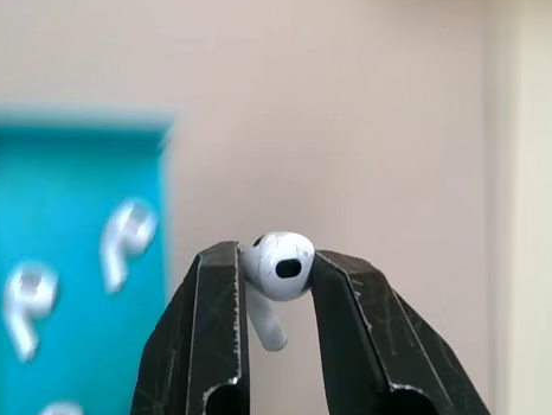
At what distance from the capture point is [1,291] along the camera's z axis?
158 millimetres

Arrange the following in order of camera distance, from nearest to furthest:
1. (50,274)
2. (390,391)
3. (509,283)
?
(390,391), (50,274), (509,283)

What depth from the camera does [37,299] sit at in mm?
162

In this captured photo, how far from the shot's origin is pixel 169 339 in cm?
6.7

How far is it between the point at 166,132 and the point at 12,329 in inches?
3.72

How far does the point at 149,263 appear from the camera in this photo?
183 mm

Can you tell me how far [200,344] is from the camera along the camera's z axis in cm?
6.4

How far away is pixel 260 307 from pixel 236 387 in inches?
2.03

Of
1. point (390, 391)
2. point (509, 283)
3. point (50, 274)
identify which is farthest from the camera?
point (509, 283)

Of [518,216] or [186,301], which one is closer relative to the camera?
[186,301]

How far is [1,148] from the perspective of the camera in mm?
160

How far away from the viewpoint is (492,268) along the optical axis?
0.271 m

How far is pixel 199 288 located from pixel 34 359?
12.4 cm

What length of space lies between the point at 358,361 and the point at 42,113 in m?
0.160

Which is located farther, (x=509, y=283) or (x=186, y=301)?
(x=509, y=283)

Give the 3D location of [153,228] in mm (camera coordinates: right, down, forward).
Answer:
(-49, 8, 183)

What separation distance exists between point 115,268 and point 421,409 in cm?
13.9

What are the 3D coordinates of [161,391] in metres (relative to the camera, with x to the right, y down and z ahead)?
(-0.015, 0.024, 0.059)

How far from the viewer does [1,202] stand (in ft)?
0.524

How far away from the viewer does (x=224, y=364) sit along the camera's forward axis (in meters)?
0.061

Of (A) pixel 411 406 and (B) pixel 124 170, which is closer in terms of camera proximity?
(A) pixel 411 406

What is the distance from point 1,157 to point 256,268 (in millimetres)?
117

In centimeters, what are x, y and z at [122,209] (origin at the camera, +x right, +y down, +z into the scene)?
(-6.0, 0.1, 18.0)
